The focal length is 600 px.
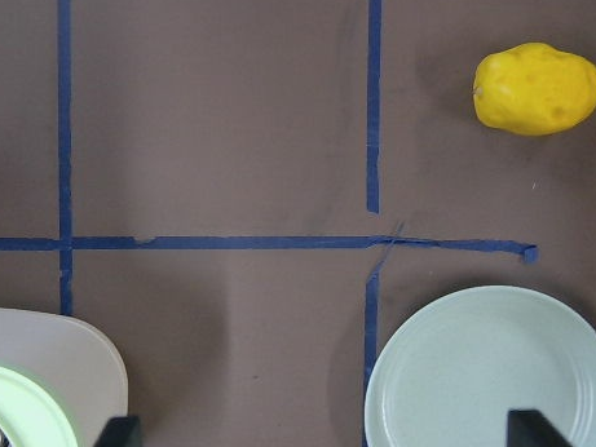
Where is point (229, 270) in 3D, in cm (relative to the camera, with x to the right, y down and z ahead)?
(-5.5, 3.8, 47.8)

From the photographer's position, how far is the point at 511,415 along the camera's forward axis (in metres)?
0.148

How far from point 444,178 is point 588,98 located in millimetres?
117

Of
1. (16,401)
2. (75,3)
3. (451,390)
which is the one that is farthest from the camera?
(451,390)

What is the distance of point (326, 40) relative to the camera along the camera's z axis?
46.5 centimetres

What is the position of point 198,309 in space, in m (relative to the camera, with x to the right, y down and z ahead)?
(-0.080, 0.069, 0.480)

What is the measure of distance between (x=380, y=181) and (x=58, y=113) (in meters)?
0.260

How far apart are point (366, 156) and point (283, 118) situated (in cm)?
7.2

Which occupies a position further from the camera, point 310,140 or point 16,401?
point 310,140

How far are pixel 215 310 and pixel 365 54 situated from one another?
235 millimetres

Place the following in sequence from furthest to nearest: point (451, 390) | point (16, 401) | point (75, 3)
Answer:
point (451, 390), point (75, 3), point (16, 401)

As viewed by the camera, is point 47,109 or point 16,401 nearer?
point 16,401

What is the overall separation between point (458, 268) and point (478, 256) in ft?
0.062

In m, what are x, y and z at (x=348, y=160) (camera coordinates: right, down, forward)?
(0.040, -0.050, 0.474)

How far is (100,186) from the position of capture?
469 millimetres

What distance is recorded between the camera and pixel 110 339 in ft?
1.577

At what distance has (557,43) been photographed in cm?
47.1

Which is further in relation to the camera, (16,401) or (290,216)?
(290,216)

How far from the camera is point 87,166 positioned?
467 millimetres

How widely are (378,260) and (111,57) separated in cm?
26.4

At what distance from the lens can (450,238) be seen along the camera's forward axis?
0.482 metres

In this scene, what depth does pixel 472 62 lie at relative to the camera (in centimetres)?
47.0

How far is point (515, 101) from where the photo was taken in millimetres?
422
